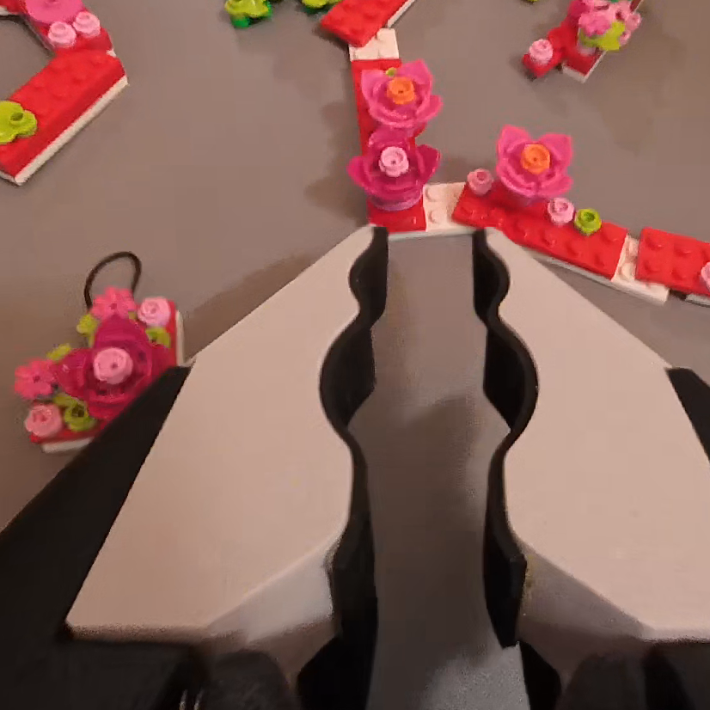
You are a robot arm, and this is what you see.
What distance is the long bent segment near (393, 131) from the camera at (centimeters)?
Answer:
18.1 centimeters.
What distance is the spot at pixel (423, 204) from the camera at (centimeters)?
Answer:
19.3 centimeters.
What distance is the spot at pixel (407, 702) from the camera at (centimeters)?
Answer:
15.6 centimeters.
What distance is the spot at pixel (706, 520) from the camera at (centimeters)?
Answer:
7.1 centimeters.
What distance is the spot at pixel (394, 507) from the camera at (centimeters)?
Answer:
17.1 centimeters.
What distance is the spot at pixel (534, 547) from the camera at (centimeters)?
Answer:
7.1 centimeters.
